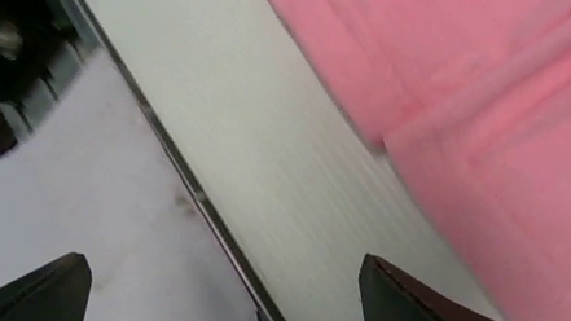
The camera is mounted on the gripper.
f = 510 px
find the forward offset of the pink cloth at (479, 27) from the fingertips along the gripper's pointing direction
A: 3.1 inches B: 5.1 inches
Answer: A: 3.1 inches
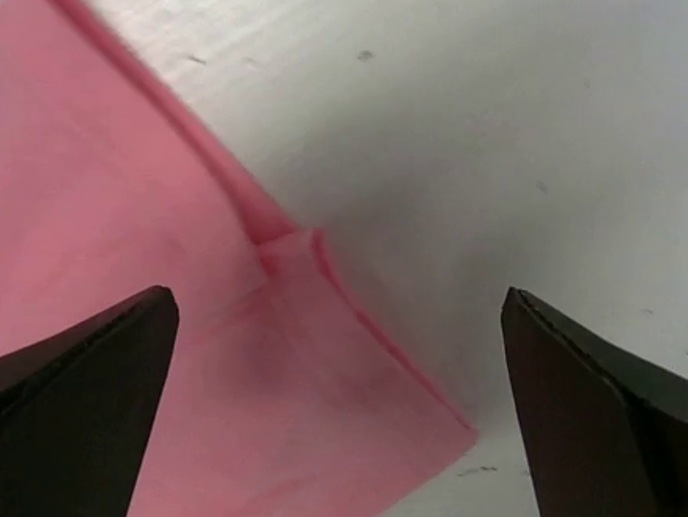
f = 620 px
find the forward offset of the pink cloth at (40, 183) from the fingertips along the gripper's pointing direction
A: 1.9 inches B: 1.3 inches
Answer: A: 1.9 inches
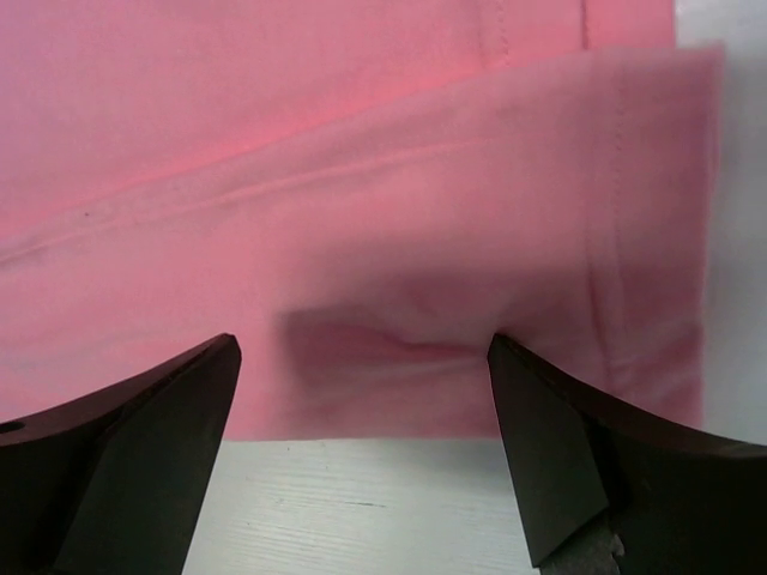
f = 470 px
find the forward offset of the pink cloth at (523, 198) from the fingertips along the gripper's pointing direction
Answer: 0.8 inches
